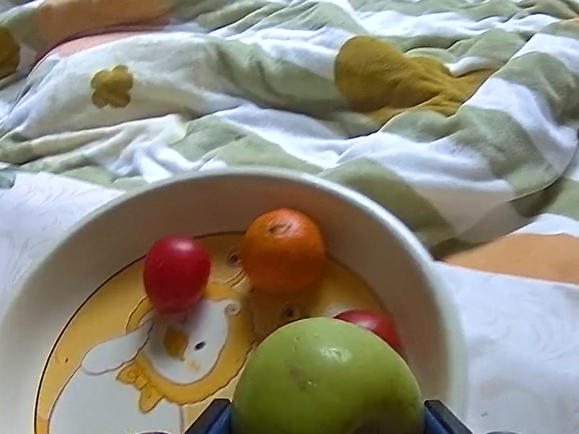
- Is the sign of range_to(the large green fruit located at <325, 401>) minus range_to(the small orange located at <281, 252>) negative or positive?
A: negative
B: positive
- A
- If the small orange located at <281, 252> and the large green fruit located at <325, 401> were towed in a line straight toward the camera, would the large green fruit located at <325, 401> be in front?
A: yes
B: no
- A
- If the screen darkens row by row starting at the top, which of the small orange located at <281, 252> or the large green fruit located at <325, 401> goes dark first?
A: the small orange
B: the large green fruit
- A
